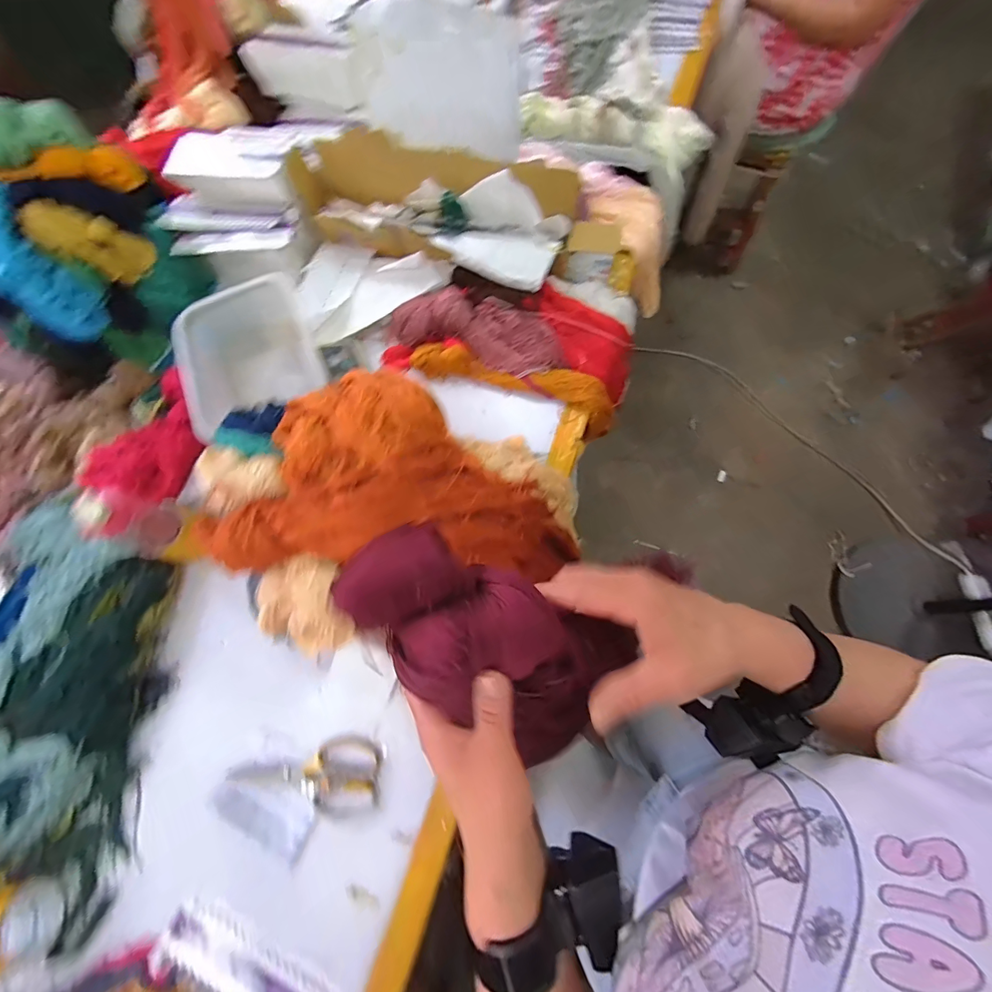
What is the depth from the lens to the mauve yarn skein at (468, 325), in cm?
76.2
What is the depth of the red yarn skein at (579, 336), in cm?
76.9
